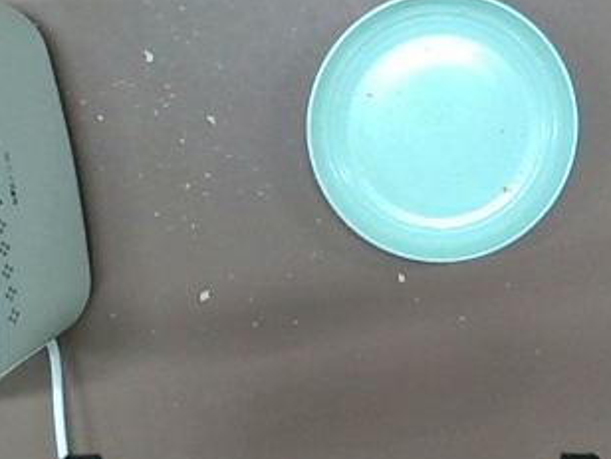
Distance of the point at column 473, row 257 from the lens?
57.0cm.
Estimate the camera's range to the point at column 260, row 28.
57.2cm.
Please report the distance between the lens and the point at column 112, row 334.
61.7cm.
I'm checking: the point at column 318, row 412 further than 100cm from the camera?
Nope.
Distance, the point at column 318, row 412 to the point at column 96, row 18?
34.4cm.
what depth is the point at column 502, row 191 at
57.4cm.
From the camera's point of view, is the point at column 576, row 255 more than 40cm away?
Yep.
